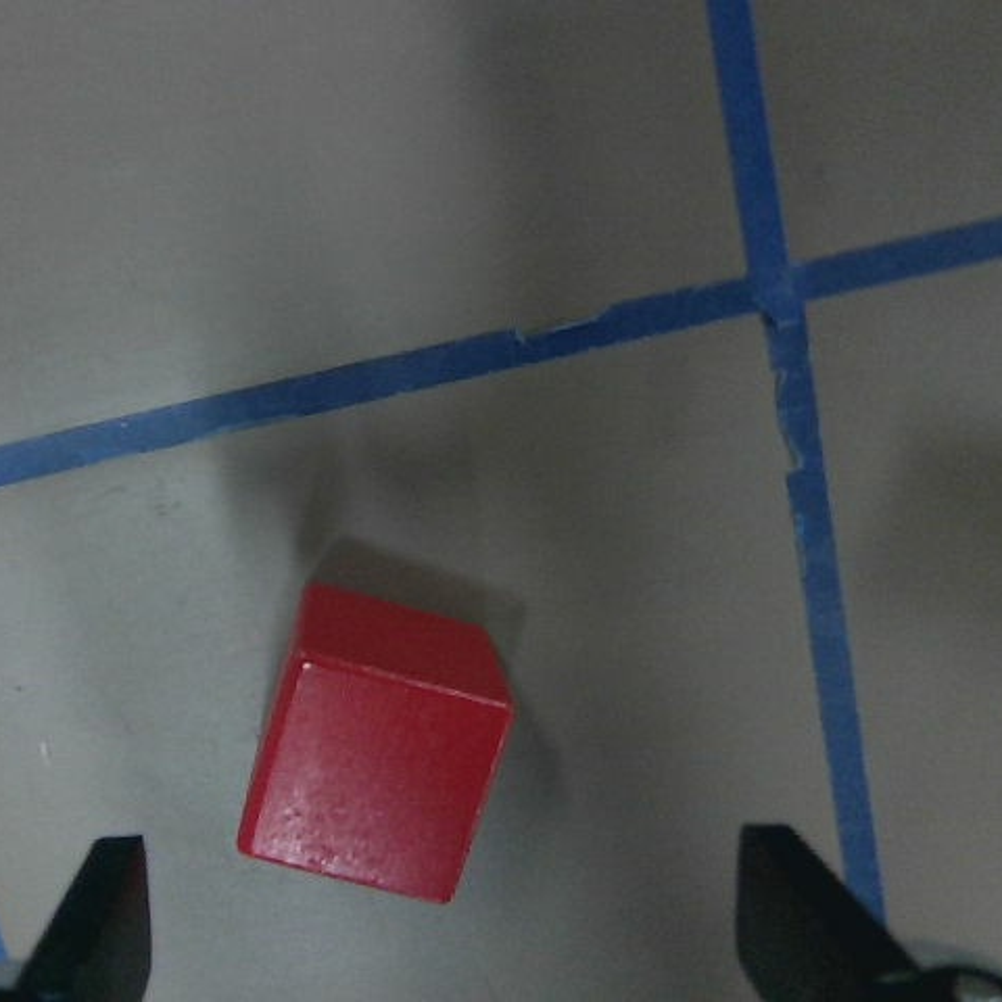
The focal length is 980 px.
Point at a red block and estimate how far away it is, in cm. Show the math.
Location: (376, 769)
Opposite edges: (344, 879), (421, 610)
Apparent span = √((421 - 344)² + (879 - 610)²) = 280 px
Physical span ≈ 6.5 cm
Distance = focal length · physical span / apparent span = 980 · 6.5 / 280 = 22.8 cm
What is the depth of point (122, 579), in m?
0.250
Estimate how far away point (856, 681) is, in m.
0.257
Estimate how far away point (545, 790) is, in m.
0.262
